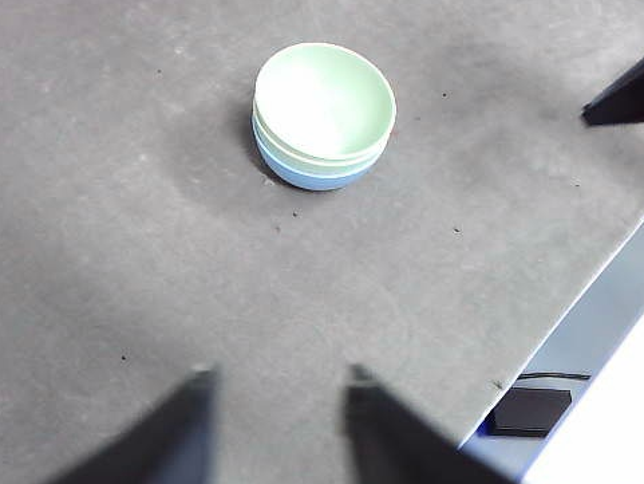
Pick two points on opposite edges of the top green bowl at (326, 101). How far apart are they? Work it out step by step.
True span: about 14.1 cm
Edges: (256, 89), (396, 113)
Span in the image = sqrt((396 - 256)^2 + (113 - 89)^2) = 142 px
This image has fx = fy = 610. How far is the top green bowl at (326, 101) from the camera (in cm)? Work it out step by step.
Depth = focal length * true span / span in the image = 610 * 14.1 / 142 = 60.6 cm
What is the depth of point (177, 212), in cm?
61.2
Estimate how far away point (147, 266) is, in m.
0.579
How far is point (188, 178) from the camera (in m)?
0.634
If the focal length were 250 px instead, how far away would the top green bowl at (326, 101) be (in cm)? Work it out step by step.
Depth = focal length * true span / span in the image = 250 * 14.1 / 142 = 24.8 cm
